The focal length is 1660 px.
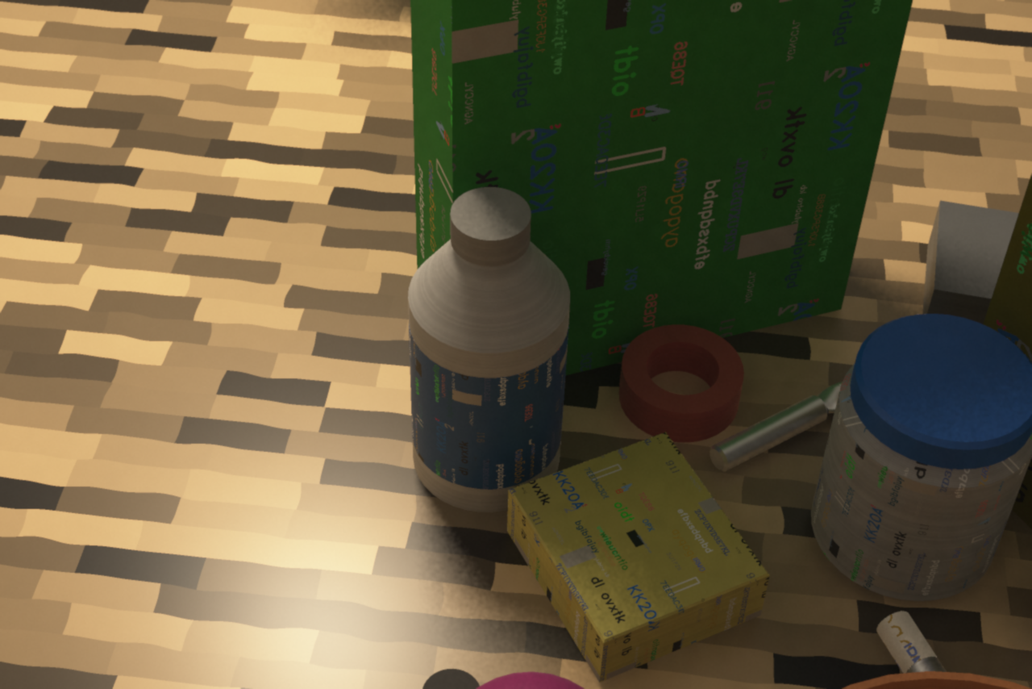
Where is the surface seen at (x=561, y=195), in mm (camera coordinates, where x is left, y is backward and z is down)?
(-18, -668, -60)

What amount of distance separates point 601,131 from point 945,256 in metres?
0.206

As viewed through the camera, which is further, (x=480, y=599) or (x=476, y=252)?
(x=480, y=599)

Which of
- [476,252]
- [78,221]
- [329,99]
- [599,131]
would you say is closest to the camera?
[476,252]

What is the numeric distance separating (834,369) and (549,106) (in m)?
0.207

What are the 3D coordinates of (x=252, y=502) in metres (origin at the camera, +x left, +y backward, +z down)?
(0.110, -0.693, 0.066)

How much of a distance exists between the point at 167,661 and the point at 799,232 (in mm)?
325

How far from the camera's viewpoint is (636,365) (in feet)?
2.386

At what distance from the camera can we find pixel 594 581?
0.635 metres

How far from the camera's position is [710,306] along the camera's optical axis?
0.748m

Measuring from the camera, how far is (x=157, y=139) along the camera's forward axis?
2.814 ft

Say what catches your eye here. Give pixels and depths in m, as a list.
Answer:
- box (635, 555): 0.644 m
- jar (924, 457): 0.605 m

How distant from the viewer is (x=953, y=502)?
61.4cm

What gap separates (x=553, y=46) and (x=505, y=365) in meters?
0.120

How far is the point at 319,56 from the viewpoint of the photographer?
91.1cm

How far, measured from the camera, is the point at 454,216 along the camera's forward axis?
24.17 inches

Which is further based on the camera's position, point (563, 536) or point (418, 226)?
point (418, 226)

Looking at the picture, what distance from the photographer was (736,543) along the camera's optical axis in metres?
0.649
